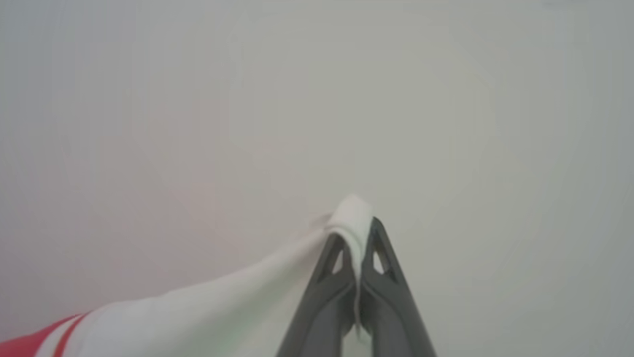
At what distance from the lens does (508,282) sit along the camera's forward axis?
0.250 meters

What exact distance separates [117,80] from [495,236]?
1.229 feet

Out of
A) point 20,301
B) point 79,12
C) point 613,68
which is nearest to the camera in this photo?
point 613,68

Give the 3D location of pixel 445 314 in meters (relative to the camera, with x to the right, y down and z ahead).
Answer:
(0.091, 0.096, 0.252)

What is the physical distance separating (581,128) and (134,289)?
1.156ft

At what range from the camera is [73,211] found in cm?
26.6

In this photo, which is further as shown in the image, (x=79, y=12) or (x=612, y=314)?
(x=79, y=12)

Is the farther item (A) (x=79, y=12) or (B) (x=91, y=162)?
(A) (x=79, y=12)

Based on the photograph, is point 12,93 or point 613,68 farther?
point 12,93

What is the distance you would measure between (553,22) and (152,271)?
33.1 cm

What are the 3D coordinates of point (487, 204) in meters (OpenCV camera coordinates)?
(0.126, 0.019, 0.258)

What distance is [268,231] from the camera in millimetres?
259

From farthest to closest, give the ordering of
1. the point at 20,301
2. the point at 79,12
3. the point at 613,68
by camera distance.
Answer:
the point at 79,12 > the point at 20,301 > the point at 613,68

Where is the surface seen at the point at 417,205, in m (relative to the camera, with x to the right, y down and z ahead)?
(0.072, 0.020, 0.256)

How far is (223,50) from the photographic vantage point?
0.292 metres

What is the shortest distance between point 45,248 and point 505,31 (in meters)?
0.356

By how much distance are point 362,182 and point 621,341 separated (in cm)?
22.8

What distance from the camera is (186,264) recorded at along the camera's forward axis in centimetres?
26.2

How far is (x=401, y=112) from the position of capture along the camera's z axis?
0.843ft

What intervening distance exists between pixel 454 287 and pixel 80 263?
0.859 feet

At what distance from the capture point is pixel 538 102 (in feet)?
0.830

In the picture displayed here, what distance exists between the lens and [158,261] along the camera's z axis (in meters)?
0.263

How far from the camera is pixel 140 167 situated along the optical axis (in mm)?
262
